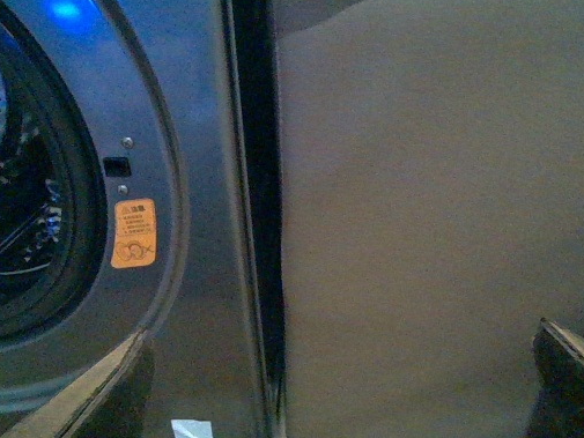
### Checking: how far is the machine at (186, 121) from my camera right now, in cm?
It's roughly 31.1 cm from the lens.

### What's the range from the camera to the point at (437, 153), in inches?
Approximately 13.3 in.

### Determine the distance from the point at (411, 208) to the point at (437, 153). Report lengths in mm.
Straight line: 49 mm.

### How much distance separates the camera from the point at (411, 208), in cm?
36.4 cm from the camera.

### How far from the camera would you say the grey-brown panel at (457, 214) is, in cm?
I'd estimate 36.5 cm.

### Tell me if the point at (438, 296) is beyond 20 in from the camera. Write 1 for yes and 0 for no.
0

